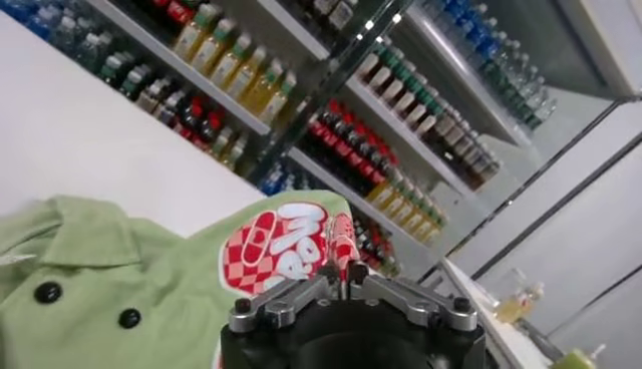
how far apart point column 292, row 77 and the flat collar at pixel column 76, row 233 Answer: 3.6 ft
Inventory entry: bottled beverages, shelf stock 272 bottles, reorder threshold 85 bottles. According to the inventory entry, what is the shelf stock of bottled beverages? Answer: The shelf stock is 272 bottles.
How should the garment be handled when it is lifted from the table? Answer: Grip a fold securely and lift gently
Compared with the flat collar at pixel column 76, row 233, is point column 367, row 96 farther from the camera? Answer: Yep
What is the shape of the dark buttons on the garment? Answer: The buttons are round.
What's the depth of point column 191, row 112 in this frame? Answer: 4.0 ft
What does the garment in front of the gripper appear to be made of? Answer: Woven fabric
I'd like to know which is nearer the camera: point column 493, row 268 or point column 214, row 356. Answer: Point column 214, row 356
